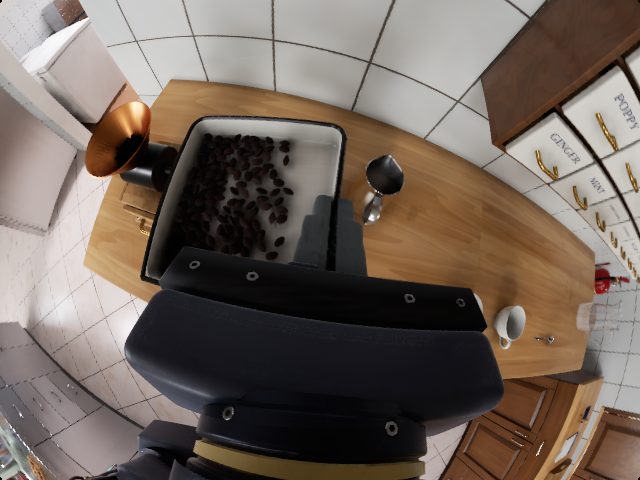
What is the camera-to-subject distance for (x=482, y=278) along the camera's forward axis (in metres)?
0.493

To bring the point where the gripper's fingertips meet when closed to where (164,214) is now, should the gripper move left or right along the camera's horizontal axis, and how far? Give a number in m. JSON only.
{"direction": "left", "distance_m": 0.127}

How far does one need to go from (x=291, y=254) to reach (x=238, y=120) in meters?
0.118

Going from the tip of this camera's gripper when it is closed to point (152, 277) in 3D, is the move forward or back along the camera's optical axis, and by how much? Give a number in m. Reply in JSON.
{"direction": "back", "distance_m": 0.023}

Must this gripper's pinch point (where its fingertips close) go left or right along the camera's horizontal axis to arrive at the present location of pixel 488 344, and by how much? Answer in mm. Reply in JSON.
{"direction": "right", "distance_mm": 44}

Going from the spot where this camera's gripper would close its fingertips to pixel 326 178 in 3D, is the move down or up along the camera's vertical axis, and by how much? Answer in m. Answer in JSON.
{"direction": "up", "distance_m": 0.028}

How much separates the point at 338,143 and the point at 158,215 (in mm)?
152

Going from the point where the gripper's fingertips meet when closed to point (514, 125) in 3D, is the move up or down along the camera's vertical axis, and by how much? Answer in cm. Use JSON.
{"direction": "up", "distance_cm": 13.2}

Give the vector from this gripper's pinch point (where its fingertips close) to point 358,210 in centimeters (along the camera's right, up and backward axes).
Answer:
(6.7, 3.7, -30.0)

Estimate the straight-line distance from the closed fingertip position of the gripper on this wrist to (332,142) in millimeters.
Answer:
66

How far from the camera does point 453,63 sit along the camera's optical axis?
0.303m

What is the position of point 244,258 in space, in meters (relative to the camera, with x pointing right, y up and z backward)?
(-0.025, -0.006, -0.078)

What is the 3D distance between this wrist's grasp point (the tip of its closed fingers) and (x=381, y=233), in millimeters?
337

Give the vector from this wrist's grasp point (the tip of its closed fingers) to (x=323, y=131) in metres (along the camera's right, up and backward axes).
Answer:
(-0.006, 0.065, -0.015)

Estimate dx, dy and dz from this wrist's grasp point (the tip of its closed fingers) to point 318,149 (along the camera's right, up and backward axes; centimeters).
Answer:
(-1.0, 5.5, -2.9)

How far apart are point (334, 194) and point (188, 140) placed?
0.428 feet

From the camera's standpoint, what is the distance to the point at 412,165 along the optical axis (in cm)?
51.8

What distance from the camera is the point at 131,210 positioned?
1.080 ft

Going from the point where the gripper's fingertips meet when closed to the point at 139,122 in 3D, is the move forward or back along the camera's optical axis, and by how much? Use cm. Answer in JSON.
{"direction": "forward", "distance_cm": 8.3}

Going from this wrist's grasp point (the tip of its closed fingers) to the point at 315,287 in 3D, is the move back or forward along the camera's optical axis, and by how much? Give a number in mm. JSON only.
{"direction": "back", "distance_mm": 90}
